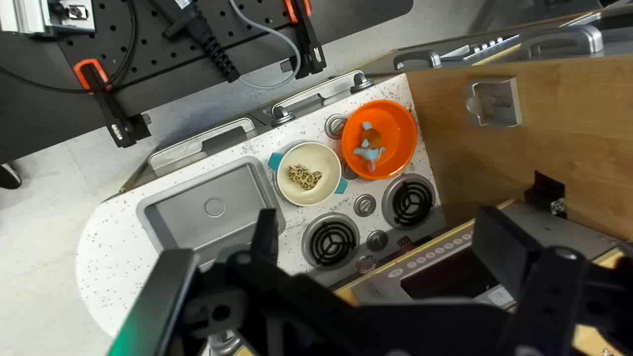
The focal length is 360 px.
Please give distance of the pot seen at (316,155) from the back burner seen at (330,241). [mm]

distance from the pot to the back burner is roughly 211 mm

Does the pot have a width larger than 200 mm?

nope

